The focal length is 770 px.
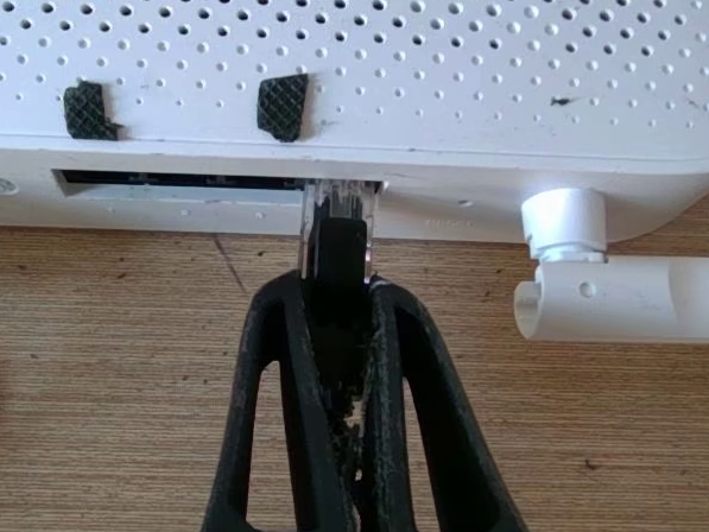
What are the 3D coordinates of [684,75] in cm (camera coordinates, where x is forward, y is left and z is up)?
(13.2, -5.2, 3.0)

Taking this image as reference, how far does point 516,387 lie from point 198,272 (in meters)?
0.068

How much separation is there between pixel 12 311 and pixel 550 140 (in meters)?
0.106

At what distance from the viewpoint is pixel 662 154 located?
12.8cm

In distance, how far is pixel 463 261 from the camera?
164mm

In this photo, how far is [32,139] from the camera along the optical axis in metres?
0.116

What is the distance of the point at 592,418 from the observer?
156 millimetres

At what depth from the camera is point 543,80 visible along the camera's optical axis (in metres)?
0.128

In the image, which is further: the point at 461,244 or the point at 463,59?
the point at 461,244

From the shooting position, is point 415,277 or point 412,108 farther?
point 415,277

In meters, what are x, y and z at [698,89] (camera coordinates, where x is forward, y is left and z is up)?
(0.131, -0.054, 0.028)

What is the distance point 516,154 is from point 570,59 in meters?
0.018

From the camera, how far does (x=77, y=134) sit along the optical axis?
0.116 m

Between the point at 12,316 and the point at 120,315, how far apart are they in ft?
0.072

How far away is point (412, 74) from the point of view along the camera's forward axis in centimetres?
12.6

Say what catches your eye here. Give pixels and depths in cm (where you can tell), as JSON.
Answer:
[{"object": "ethernet cable", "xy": [334, 241]}, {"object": "white router", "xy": [171, 14], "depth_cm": 12.4}]

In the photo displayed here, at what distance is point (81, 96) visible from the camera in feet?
0.383

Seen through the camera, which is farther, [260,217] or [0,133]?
[260,217]
